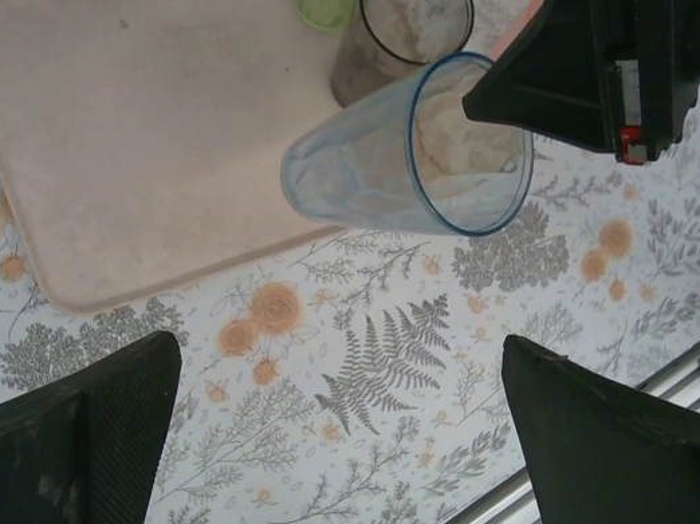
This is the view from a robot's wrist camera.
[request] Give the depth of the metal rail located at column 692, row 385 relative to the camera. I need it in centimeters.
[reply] 57.6 centimetres
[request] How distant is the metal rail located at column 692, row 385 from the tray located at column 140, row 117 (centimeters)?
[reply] 62.4 centimetres
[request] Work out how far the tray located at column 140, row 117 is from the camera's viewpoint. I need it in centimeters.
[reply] 44.0 centimetres
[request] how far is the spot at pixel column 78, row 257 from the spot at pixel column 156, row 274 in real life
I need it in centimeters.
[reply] 6.2 centimetres
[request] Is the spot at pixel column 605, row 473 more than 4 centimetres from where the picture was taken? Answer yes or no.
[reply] yes
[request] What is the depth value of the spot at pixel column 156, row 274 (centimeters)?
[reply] 43.5 centimetres
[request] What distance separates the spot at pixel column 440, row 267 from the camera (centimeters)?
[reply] 50.7 centimetres
